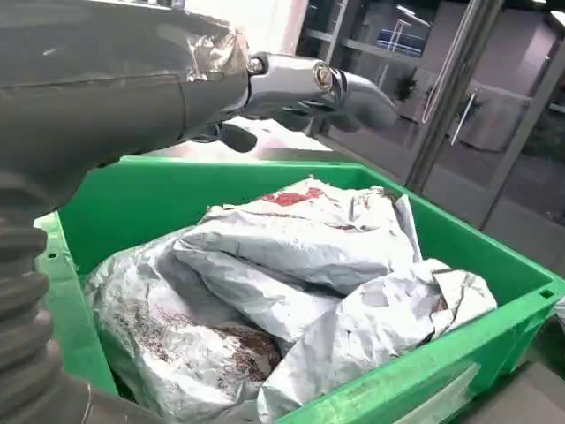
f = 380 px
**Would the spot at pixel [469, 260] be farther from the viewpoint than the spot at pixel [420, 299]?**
yes

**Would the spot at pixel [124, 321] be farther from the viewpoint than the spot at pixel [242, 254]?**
no

